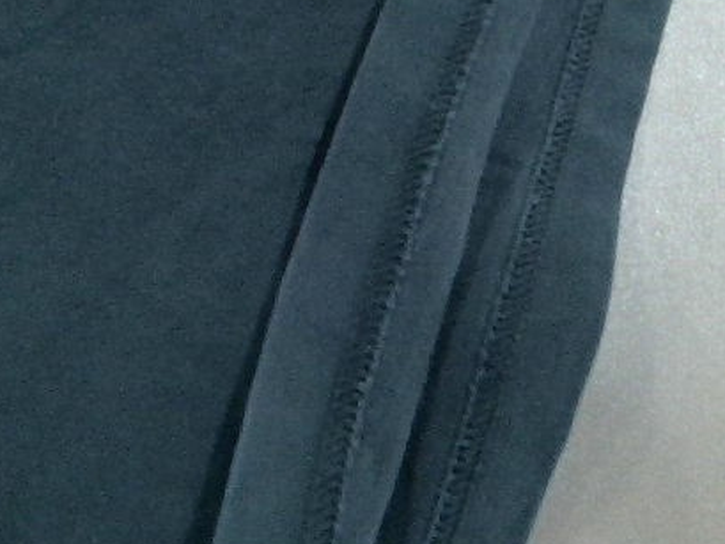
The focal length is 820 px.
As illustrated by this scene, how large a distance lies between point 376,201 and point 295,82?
0.108ft

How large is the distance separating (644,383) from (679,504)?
0.026 m

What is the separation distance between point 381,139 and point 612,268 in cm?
5.5

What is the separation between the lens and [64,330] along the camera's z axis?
0.162m

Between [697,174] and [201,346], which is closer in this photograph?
[201,346]

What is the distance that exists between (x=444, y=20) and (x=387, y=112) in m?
0.025

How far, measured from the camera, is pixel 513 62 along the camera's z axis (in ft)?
0.580

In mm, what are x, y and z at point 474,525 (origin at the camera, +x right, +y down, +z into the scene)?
(22, 50, 160)

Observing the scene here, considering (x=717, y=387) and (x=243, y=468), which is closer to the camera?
(x=243, y=468)

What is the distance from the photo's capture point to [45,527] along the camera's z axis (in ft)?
0.509

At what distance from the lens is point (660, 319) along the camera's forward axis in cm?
18.1

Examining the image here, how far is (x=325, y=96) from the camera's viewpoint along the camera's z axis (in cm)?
17.6

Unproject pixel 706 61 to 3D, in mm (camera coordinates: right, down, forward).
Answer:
(81, -50, 194)

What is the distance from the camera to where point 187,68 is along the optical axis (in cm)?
17.5

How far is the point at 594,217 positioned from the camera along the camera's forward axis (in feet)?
0.567

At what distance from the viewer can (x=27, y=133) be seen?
0.170m

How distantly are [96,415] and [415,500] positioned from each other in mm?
64

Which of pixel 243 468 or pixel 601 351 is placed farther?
pixel 601 351

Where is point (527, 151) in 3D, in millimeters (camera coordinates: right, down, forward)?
(35, -26, 175)

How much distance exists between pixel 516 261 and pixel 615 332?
31 millimetres

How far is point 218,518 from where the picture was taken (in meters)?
0.155
